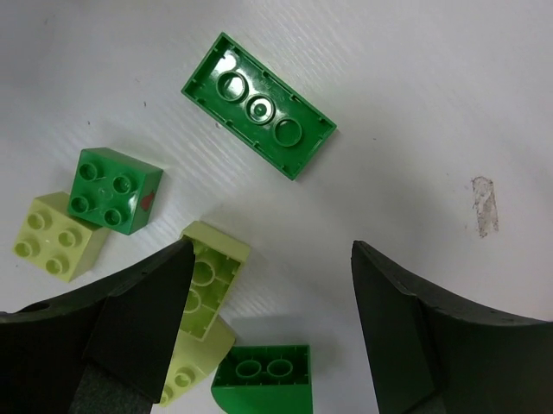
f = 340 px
If a laser dot intended for the green brick at (231, 85) fell on the pale yellow-green brick at (62, 243), would the dot be off to the left or right of where it should be?
[1] left [2] right
[1] left
Reading the image line by line, starting at the top like a page of text, which of the pale yellow-green brick at (62, 243) or the green brick at (231, 85) comes earlier?
[1] the green brick [2] the pale yellow-green brick
[1] the green brick
If a scanner moves across this frame left to right, which of the green brick at (231, 85) or the pale yellow-green brick at (62, 243) gets scanned earlier?
[1] the pale yellow-green brick [2] the green brick
[1] the pale yellow-green brick
Treating the picture as a map oriented with south at the top, which is further south: the green brick at (231, 85) or the pale yellow-green brick at (62, 243)?
[1] the green brick [2] the pale yellow-green brick
[1] the green brick
